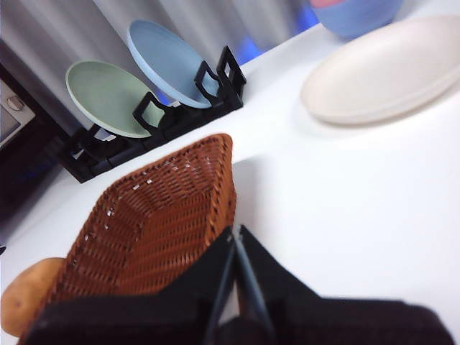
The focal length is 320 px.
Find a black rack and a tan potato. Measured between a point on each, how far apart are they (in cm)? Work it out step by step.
Black rack: at (88, 156), depth ~ 72.2 cm
Tan potato: at (21, 298), depth ~ 35.0 cm
Offset across the image ~ 19.6 cm
Depth offset = 72.2 - 35.0 = 37.2 cm
Straight-line distance = sqrt(offset across the image**2 + depth offset**2) = sqrt(19.6**2 + 37.2**2) = 42.0 cm
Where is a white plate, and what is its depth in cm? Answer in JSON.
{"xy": [401, 65], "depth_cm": 40.4}
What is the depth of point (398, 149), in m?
0.307
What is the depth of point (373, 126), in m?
0.351
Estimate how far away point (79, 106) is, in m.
0.570
